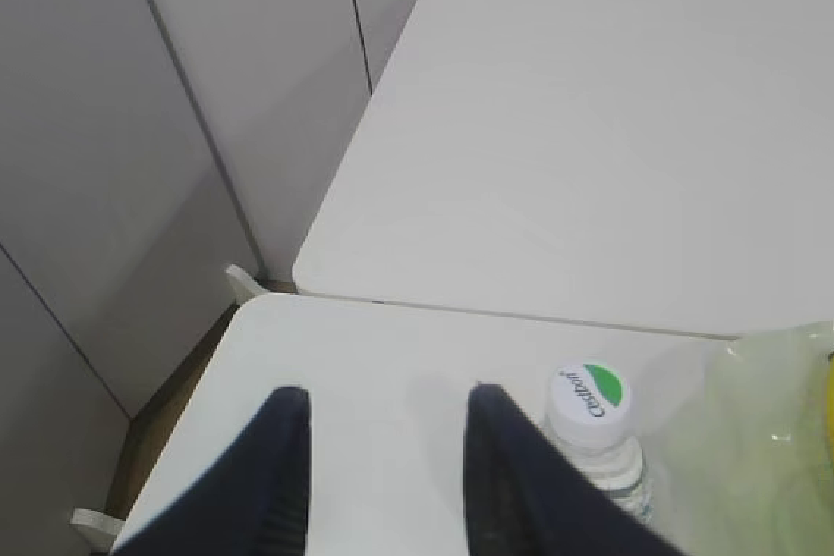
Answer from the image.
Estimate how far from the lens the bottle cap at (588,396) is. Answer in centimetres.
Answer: 27.5
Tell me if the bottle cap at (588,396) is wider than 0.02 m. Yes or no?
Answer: yes
